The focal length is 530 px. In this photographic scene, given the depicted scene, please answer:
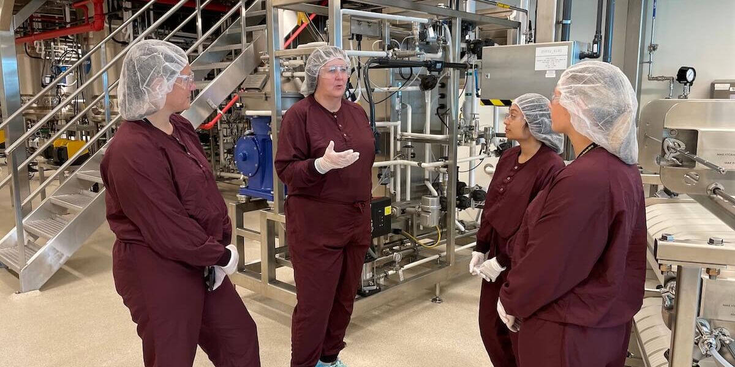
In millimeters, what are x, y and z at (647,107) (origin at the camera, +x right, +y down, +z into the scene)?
(991, -270, 1864)

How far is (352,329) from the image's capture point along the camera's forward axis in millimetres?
3082

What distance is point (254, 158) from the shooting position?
338 cm

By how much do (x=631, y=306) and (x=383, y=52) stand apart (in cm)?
196

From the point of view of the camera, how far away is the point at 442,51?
342 cm

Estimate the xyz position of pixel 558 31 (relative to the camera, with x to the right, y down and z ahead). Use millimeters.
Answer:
(1047, -835, 2887)

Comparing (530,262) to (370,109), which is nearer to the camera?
(530,262)

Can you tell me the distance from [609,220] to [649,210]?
1.05 meters

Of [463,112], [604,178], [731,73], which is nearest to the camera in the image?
[604,178]

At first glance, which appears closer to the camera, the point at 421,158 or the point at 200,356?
the point at 200,356

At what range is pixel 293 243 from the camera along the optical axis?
2.42 m

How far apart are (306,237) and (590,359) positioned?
1.31 meters

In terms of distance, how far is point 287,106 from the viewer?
3.03 meters

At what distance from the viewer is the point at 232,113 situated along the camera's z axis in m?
6.59

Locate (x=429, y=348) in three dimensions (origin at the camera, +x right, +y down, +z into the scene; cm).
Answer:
(33, 90, 286)

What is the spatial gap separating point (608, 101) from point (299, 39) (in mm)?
5451

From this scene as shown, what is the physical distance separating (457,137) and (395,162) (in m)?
0.44

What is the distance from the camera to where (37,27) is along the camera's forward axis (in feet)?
26.4

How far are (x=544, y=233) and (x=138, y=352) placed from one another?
2.33 m

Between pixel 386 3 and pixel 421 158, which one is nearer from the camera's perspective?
pixel 386 3

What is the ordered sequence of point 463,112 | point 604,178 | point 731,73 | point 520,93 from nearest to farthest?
point 604,178 → point 520,93 → point 463,112 → point 731,73

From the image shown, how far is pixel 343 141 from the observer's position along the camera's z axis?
238 centimetres

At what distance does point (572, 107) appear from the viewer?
141 centimetres
